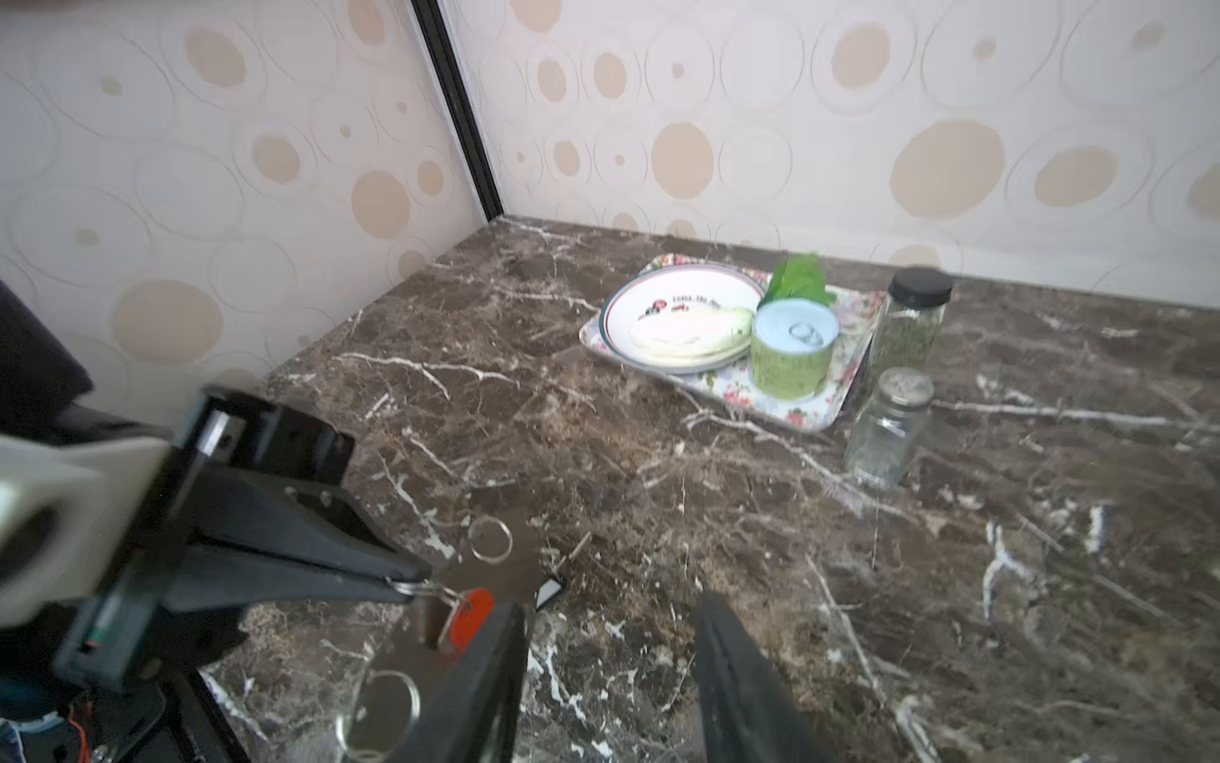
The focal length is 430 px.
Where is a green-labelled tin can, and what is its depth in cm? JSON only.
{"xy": [794, 337], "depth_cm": 38.7}
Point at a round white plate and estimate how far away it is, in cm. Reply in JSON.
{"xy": [680, 287], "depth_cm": 56.2}
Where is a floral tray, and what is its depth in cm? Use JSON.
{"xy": [807, 414], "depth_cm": 40.1}
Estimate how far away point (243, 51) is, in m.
0.554
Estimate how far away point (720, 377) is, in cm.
45.1
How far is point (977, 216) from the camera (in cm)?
50.5
